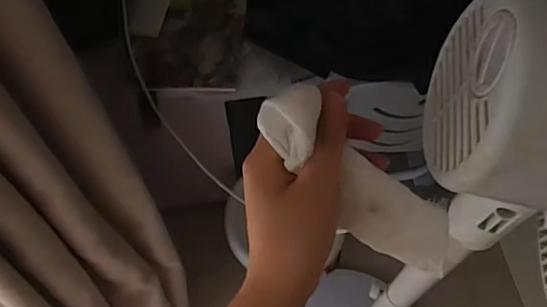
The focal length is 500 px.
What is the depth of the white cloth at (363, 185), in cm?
27.7
